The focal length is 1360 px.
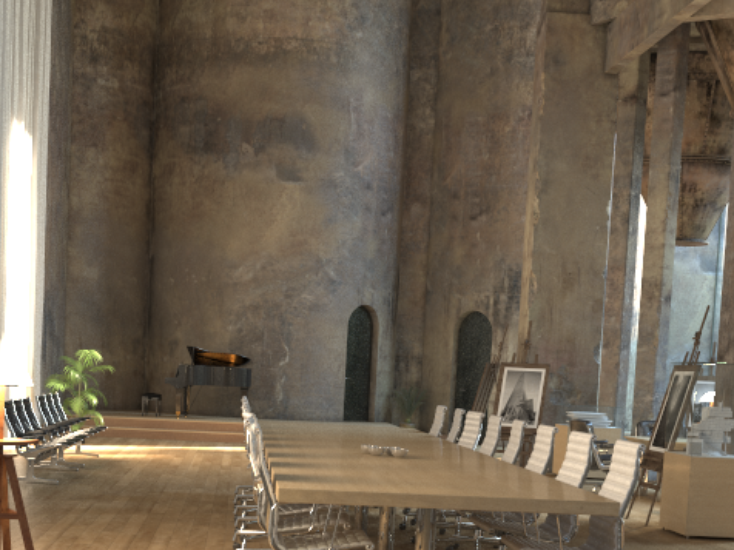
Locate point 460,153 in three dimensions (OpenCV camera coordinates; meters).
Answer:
(1.83, -2.33, 27.37)

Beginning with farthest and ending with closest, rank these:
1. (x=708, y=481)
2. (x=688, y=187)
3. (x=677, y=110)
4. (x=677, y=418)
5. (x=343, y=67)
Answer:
(x=677, y=418)
(x=343, y=67)
(x=688, y=187)
(x=677, y=110)
(x=708, y=481)

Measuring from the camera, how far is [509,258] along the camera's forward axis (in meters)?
26.5

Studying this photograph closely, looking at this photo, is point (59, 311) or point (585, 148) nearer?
point (585, 148)

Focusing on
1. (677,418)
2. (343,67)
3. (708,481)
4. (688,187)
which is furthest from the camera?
(677,418)

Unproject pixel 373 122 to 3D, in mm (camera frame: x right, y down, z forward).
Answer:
(129, -2863, 26816)

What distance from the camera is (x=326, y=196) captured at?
26.1 metres

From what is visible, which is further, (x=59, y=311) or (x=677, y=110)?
(x=59, y=311)

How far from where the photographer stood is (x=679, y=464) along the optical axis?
39.3 feet

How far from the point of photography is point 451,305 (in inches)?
1070

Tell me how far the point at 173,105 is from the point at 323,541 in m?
21.0

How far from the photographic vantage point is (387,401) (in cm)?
2735

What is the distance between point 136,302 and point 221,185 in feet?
9.71

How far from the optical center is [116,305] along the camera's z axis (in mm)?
26365

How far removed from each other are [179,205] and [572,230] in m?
9.43

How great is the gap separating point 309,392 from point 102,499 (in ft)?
44.0

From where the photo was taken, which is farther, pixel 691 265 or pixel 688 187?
pixel 691 265

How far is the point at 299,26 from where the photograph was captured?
26.1 meters

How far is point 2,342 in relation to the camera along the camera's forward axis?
703 inches

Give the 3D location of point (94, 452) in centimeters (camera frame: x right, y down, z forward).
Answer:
(-384, 248, 1893)

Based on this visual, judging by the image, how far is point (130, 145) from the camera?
26773 millimetres

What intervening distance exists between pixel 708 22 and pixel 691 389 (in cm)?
3460

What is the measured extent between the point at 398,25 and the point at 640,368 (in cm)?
1093
